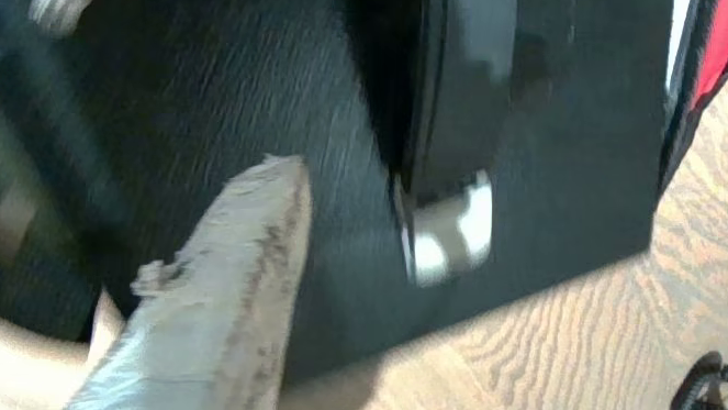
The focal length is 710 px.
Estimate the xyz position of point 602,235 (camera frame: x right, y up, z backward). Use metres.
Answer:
(0.095, -0.012, -0.270)

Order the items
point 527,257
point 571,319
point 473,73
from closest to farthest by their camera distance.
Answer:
point 473,73 < point 527,257 < point 571,319

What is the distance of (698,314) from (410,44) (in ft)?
1.687

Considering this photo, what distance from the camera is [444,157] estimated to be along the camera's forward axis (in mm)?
218

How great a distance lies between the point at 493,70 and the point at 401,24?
0.099 feet

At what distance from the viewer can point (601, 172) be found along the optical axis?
0.248 meters

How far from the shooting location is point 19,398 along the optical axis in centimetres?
42.2

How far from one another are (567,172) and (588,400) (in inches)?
17.87

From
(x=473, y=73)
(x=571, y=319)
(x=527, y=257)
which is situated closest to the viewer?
(x=473, y=73)

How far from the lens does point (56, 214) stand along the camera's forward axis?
0.223m

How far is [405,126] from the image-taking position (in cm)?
21.1

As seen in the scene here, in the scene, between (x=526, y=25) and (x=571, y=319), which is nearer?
(x=526, y=25)

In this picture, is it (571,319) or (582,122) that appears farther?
(571,319)

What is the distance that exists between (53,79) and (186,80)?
0.032 metres

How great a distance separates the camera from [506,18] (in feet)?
0.631

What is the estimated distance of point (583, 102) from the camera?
0.225m

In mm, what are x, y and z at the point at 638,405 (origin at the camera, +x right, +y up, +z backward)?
(266, -195, -646)

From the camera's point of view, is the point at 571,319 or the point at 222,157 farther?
the point at 571,319

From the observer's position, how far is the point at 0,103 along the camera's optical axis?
0.200 m

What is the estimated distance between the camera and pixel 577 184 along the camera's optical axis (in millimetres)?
247

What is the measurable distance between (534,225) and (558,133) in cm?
3.9

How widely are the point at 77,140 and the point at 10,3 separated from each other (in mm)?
38

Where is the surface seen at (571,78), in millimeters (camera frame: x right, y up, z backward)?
(66, 40, -217)
